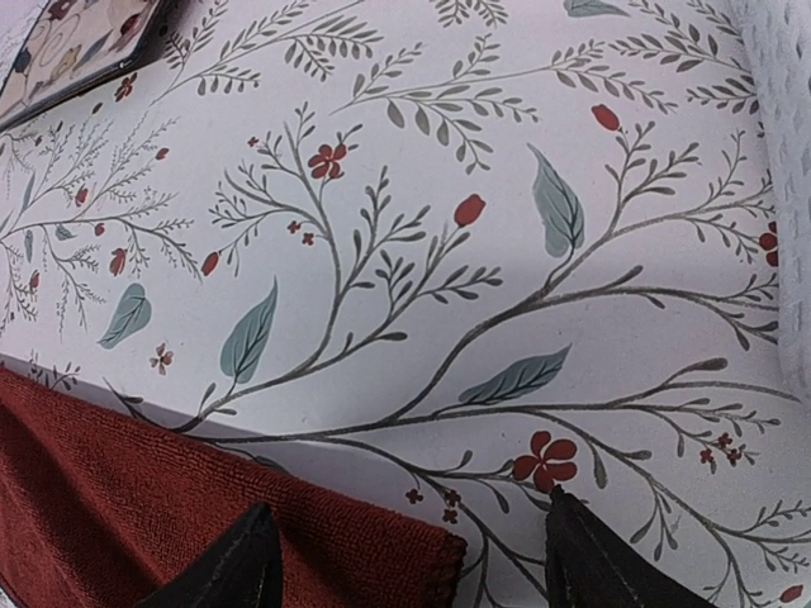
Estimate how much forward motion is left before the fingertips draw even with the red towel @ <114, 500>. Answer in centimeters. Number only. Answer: 1.4
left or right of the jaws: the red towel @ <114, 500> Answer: left
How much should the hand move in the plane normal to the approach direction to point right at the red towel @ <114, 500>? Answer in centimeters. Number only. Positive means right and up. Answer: -10.5, -2.6
